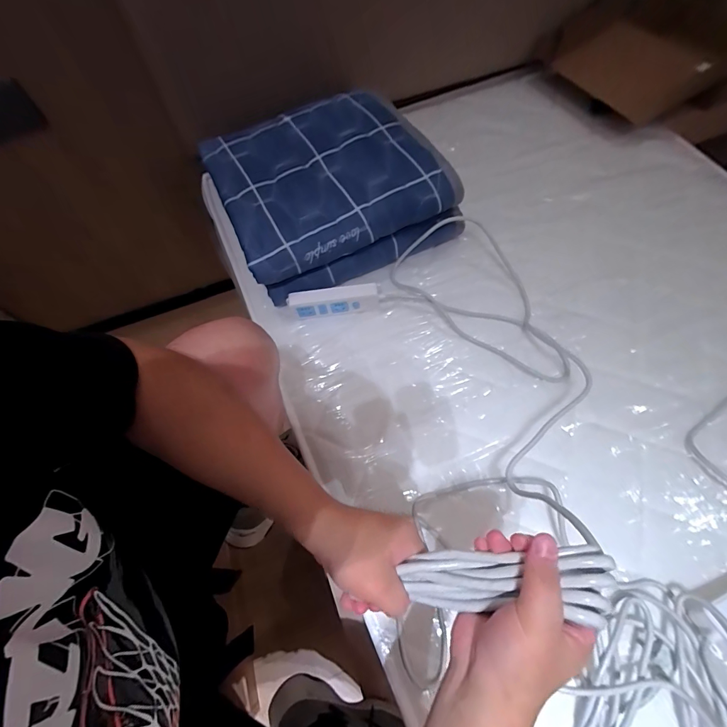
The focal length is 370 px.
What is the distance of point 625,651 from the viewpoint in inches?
18.74

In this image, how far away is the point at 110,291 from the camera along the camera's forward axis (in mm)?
1272

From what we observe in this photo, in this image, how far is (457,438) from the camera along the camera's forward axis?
0.608 metres

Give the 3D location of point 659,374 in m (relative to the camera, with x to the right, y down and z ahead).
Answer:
(0.511, 0.019, 0.633)

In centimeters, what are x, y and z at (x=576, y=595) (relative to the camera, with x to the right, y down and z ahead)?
(14.3, 15.6, 24.9)

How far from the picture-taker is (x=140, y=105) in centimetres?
69.2

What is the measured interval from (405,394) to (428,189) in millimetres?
374

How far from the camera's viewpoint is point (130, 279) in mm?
1275

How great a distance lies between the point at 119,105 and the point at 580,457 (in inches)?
41.50

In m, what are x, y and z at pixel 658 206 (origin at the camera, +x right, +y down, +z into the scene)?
(0.621, -0.330, 0.768)

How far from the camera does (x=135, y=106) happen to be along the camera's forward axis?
697 mm

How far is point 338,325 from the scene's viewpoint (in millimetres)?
711

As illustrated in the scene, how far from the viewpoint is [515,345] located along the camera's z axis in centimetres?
66.6

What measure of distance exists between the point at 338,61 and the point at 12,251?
0.999 meters

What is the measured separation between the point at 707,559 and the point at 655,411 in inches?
8.37

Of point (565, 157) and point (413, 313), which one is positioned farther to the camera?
point (565, 157)

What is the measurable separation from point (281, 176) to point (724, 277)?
86.6 centimetres

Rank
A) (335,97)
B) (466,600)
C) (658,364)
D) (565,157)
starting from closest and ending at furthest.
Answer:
(466,600) → (658,364) → (335,97) → (565,157)

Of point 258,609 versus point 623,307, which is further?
point 258,609

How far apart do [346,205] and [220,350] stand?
0.395 meters

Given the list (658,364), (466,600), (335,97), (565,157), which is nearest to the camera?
(466,600)

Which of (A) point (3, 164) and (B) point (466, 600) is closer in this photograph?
(B) point (466, 600)

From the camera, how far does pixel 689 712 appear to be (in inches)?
17.05
